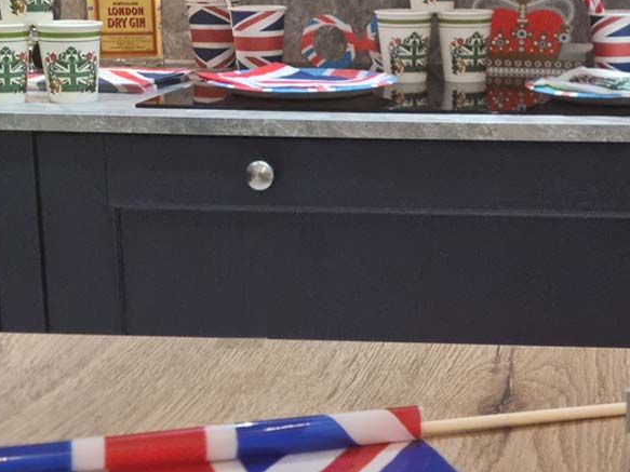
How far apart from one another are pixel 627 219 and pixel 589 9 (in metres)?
0.57

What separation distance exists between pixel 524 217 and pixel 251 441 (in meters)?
1.13

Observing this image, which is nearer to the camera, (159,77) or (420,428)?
(420,428)

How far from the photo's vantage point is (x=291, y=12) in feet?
8.16

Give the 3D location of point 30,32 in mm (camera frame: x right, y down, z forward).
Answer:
(-415, -300, 2113)

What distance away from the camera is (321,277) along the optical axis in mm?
1919

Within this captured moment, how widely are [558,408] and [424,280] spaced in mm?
1068

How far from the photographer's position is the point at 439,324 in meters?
1.90

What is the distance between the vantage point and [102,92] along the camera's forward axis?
7.00ft

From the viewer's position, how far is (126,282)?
199 centimetres

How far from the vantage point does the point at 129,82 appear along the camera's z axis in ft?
7.04

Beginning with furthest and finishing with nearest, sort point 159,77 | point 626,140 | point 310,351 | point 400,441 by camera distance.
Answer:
point 159,77
point 626,140
point 310,351
point 400,441

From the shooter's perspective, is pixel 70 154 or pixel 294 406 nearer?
pixel 294 406

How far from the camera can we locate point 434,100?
199 cm

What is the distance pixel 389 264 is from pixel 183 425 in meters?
1.09

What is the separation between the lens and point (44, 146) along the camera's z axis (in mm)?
1970

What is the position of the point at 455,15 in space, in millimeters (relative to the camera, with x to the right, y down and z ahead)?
(211, -331, 2064)

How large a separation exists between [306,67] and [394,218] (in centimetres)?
42

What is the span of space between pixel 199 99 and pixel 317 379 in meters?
1.19

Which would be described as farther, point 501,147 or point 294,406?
point 501,147

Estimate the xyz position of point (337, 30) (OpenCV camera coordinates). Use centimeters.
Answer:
(4, -36, 245)

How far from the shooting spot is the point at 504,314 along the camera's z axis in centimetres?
187

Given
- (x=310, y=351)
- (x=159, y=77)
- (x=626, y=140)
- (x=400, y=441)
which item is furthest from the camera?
(x=159, y=77)
